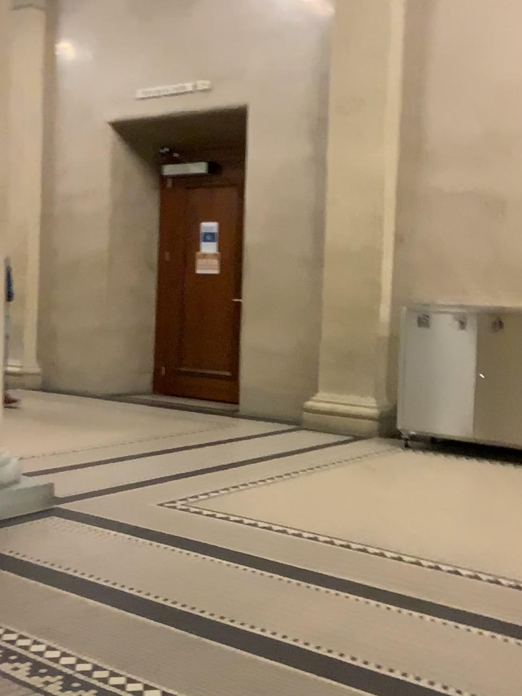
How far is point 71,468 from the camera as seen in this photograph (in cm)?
468

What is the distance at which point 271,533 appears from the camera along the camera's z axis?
3.65m

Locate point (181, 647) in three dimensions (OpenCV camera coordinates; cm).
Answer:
(-22, 84, 245)

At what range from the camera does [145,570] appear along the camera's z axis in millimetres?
3115

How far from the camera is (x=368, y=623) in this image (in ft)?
8.81

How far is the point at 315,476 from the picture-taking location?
477 centimetres

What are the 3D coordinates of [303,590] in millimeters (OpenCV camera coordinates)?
(146, 827, 2968)

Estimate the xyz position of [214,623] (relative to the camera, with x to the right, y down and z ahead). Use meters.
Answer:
(-0.14, 0.83, 2.64)

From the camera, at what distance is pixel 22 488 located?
13.0 feet

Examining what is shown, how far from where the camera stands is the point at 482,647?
252cm

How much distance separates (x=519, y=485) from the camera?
4.80 metres

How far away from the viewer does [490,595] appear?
3003 mm
